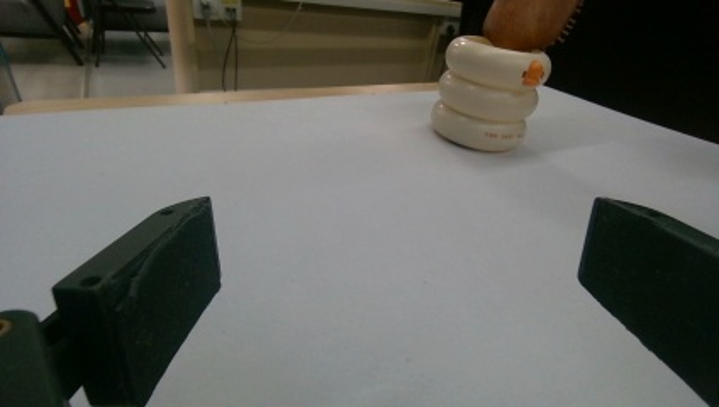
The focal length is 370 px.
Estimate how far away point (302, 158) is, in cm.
32.1
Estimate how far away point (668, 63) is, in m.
0.686
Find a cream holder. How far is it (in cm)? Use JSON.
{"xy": [492, 78], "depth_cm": 34.3}
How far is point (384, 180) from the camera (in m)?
0.307
